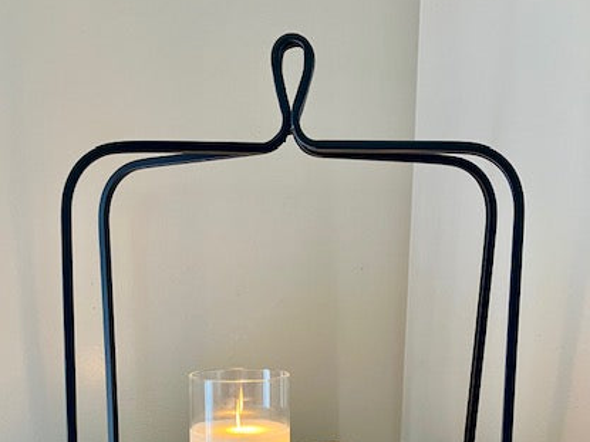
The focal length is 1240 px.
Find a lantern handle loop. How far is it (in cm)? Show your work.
Position in the image: (303, 83)
Endpoints: (285, 138), (295, 33)
Apparent size = √((295 - 285)² + (138 - 33)²) = 105 px
Physical size ≈ 7.7 cm
Distance = focal length × physical size / apparent size = 1240 × 7.7 / 105 = 90.9 cm
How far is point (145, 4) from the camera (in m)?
1.08
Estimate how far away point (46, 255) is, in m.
1.07
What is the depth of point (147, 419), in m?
1.15
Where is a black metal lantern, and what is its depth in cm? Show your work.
Position in the image: (313, 148)
Endpoints: (66, 246), (518, 276)
Apparent size = √((518 - 66)² + (276 - 246)²) = 453 px
Physical size ≈ 32.8 cm
Distance = focal length × physical size / apparent size = 1240 × 32.8 / 453 = 89.8 cm
